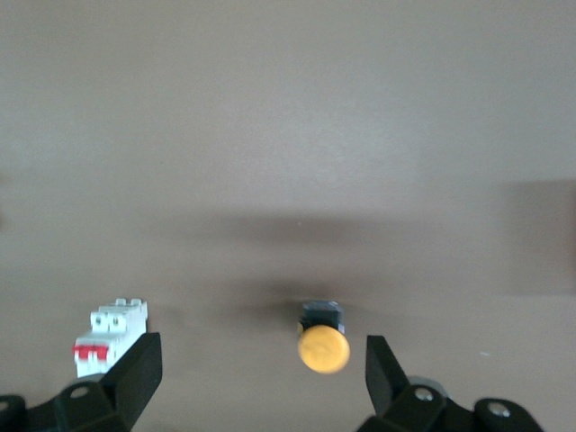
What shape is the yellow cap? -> round, like a disc
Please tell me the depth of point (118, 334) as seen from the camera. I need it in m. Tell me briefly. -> 0.324 m from the camera.
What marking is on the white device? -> a red stripe or switch
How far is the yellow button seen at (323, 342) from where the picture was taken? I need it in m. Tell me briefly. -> Around 0.280 m.
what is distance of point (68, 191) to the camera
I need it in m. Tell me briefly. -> Somewhere near 0.362 m.
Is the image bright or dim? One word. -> dim
